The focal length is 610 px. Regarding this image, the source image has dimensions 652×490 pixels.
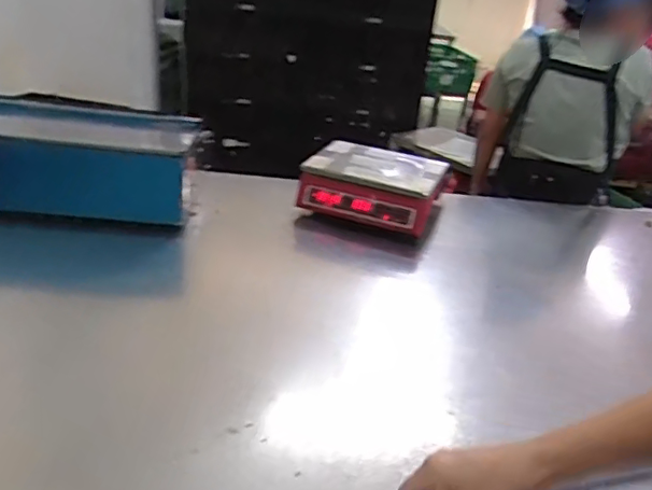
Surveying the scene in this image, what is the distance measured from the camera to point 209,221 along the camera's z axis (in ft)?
4.429

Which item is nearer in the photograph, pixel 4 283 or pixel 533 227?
pixel 4 283

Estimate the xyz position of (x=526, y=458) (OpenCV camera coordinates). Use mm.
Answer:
(147, 156, 439)

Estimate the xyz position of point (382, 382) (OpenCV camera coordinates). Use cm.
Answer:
(11.5, 27.9, 122.7)

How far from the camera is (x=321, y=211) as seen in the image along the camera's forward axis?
4.598 feet

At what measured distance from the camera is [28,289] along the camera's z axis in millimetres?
1239

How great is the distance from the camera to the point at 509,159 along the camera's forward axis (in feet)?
6.236

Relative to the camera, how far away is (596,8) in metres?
1.910

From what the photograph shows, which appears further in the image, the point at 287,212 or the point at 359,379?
the point at 287,212

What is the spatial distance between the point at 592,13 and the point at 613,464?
1.842 m

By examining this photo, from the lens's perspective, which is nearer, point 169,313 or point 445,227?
point 169,313

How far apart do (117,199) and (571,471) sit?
1.046 metres

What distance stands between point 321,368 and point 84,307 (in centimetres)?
49.5

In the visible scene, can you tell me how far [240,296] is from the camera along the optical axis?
4.203 feet

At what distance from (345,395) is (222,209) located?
1.642 feet

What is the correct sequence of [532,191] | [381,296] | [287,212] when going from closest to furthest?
1. [381,296]
2. [287,212]
3. [532,191]

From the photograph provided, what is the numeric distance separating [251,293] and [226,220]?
0.187 metres

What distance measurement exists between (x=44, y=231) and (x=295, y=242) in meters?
0.518

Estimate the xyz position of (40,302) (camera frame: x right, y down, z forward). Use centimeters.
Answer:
(-57.0, 11.4, 123.1)

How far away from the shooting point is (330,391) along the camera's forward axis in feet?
4.017

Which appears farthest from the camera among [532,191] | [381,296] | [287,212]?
[532,191]

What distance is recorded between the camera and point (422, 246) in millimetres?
1390

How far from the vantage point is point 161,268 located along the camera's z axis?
1.270 meters
